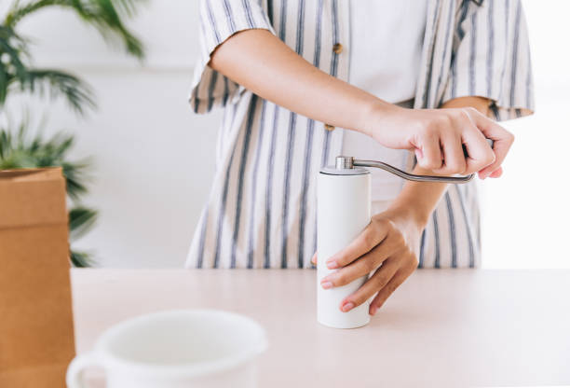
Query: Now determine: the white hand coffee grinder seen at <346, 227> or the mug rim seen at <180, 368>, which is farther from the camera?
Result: The white hand coffee grinder is farther.
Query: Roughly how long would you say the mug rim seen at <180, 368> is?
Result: Around 10.1 cm long.
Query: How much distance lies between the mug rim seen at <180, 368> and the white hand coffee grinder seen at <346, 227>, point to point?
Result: I'd say 30.3 cm.
